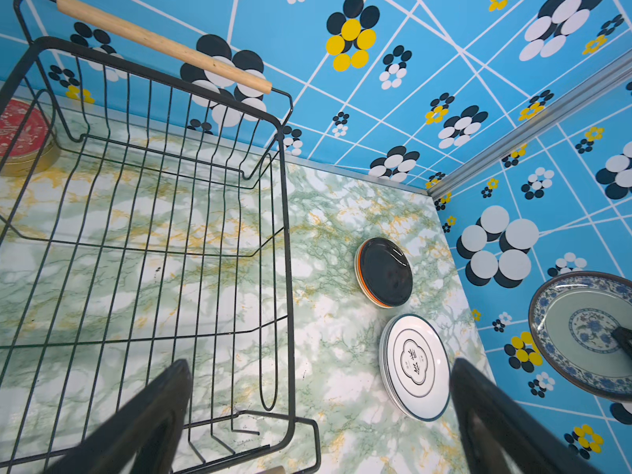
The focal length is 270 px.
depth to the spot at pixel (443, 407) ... 7.3 centimeters.
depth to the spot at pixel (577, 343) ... 36.7 centimeters.
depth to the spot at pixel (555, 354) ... 37.2 centimeters.
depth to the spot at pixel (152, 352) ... 37.2 centimeters.
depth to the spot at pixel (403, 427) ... 52.3 centimeters.
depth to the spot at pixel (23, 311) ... 31.9 centimeters.
